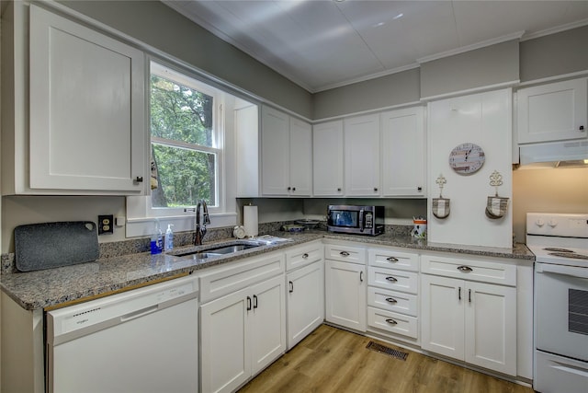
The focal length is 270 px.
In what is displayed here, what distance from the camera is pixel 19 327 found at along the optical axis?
1167 millimetres

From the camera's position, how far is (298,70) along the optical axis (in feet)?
9.39

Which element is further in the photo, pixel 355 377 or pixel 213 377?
pixel 355 377

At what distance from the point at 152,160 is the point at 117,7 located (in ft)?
3.04

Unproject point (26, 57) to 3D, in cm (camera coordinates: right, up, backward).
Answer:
(-124, 64, -125)

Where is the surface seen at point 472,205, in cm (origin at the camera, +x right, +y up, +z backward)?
(155, -8, -235)

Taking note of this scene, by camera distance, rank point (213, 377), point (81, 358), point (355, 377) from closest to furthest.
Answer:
point (81, 358)
point (213, 377)
point (355, 377)

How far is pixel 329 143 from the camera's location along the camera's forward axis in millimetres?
3258

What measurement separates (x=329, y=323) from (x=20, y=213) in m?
2.62

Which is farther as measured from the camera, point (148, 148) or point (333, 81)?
point (333, 81)

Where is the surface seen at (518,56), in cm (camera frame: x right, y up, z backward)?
(182, 113, -219)

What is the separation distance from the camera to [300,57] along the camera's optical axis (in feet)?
8.52

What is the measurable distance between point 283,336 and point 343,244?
1020 millimetres

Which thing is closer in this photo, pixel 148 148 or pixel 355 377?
pixel 148 148

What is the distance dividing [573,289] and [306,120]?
2.72 meters

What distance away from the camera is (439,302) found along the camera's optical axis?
2.25 meters

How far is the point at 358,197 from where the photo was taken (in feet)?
10.1

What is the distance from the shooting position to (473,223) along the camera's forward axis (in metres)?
2.34

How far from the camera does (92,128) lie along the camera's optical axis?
145 centimetres

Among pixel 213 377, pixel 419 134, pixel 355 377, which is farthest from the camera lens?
pixel 419 134

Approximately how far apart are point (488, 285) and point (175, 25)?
2.97 m

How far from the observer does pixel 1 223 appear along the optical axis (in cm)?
139

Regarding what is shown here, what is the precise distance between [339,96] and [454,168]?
152 centimetres
